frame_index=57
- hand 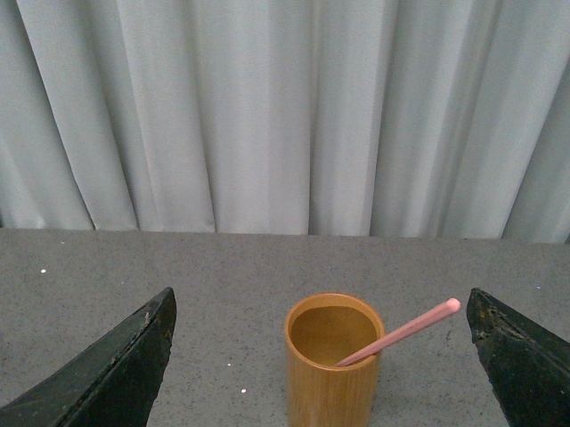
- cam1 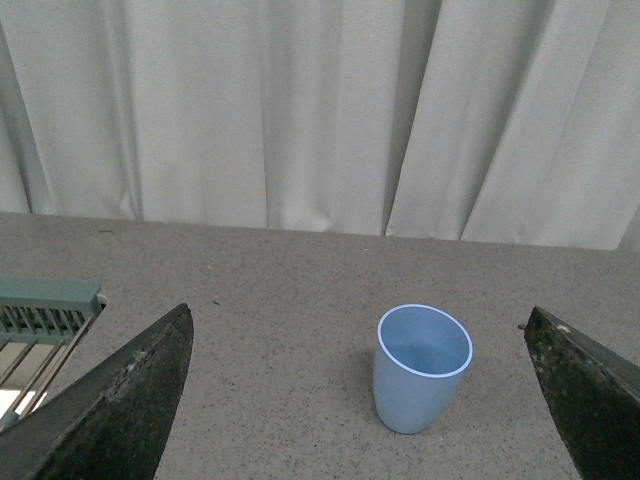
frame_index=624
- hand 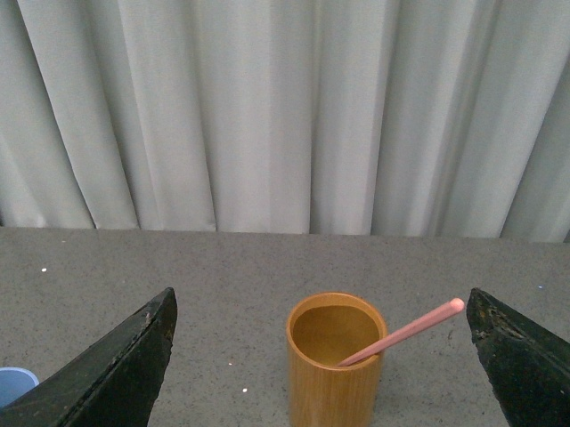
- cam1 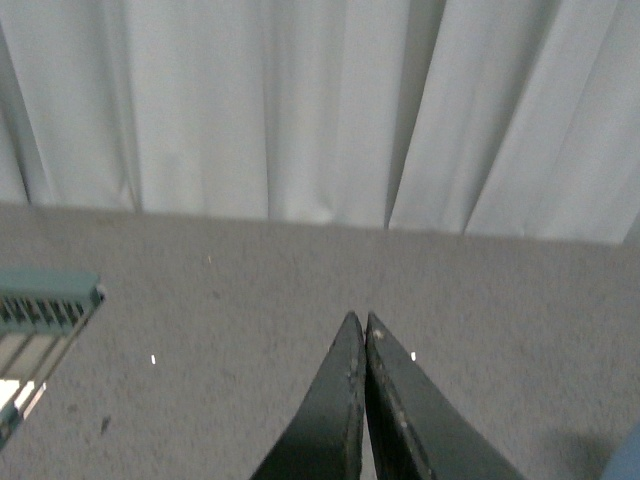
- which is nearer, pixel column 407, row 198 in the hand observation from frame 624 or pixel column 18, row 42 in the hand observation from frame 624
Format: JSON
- {"value": "pixel column 18, row 42 in the hand observation from frame 624"}
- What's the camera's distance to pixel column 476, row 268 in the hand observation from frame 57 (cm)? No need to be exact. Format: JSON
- {"value_cm": 56}
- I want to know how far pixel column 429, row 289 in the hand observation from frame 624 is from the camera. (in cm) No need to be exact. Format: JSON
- {"value_cm": 51}
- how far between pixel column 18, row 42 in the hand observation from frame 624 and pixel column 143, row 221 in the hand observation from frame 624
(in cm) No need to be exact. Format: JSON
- {"value_cm": 32}
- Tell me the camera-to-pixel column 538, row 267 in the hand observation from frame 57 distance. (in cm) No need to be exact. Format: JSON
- {"value_cm": 56}
